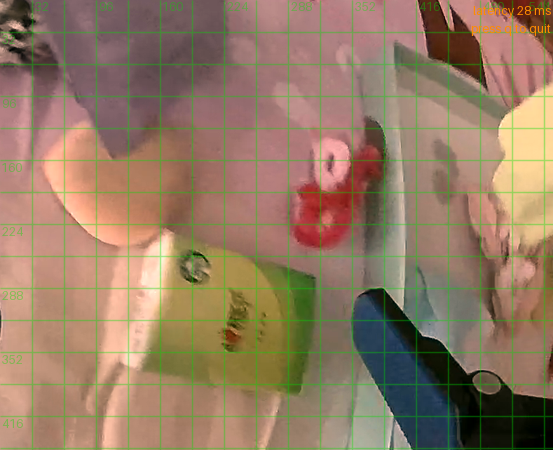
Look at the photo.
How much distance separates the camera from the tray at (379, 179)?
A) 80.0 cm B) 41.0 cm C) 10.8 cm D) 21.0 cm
D

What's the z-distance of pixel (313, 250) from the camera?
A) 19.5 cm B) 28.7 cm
A

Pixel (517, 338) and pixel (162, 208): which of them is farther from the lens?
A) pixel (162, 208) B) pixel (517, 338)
B

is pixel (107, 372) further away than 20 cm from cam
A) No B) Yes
A

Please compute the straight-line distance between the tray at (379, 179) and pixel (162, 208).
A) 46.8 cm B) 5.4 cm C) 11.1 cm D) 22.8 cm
C

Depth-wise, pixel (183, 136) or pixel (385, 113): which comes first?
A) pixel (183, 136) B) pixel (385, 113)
A

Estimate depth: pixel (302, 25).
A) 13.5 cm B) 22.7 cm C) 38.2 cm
B

